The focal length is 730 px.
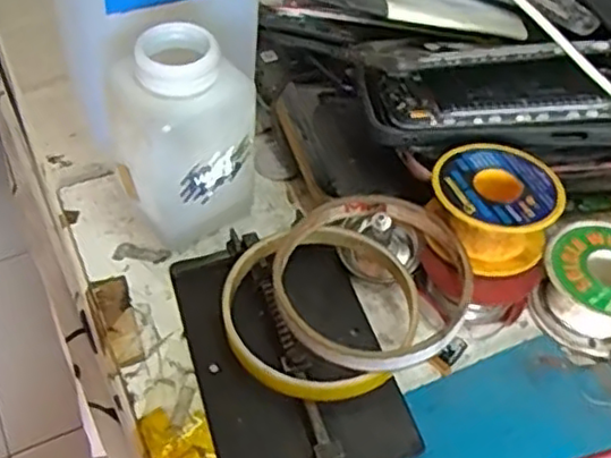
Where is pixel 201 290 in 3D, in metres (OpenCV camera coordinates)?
(-0.048, 0.028, 0.332)

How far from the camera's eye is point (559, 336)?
0.333 meters

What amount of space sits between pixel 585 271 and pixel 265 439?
15.5 centimetres

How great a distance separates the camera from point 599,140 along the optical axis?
35.7cm

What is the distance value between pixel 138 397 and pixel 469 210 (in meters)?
0.157

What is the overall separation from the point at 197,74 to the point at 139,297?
0.106 meters

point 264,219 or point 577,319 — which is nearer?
point 577,319

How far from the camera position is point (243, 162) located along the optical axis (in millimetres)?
333

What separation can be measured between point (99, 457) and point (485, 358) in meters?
0.322

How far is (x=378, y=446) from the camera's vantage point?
0.950 ft

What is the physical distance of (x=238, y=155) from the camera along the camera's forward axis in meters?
0.327

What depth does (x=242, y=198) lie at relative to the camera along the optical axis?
356 millimetres

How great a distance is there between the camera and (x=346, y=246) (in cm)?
34.5

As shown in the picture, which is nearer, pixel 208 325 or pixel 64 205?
pixel 208 325

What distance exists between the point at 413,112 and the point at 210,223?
10.7 centimetres

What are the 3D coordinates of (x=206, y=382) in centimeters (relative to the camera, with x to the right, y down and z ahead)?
(-4.2, 6.5, 30.7)

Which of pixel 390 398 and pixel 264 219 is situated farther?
pixel 264 219

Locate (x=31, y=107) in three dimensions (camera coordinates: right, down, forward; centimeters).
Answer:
(-15.9, -7.1, 41.7)

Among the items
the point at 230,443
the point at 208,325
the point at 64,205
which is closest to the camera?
the point at 230,443

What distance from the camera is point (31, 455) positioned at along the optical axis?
47.26 inches

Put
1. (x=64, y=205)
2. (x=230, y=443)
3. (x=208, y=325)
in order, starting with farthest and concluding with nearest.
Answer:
(x=64, y=205) → (x=208, y=325) → (x=230, y=443)

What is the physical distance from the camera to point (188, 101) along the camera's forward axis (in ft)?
0.969

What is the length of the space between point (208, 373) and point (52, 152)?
6.54 inches
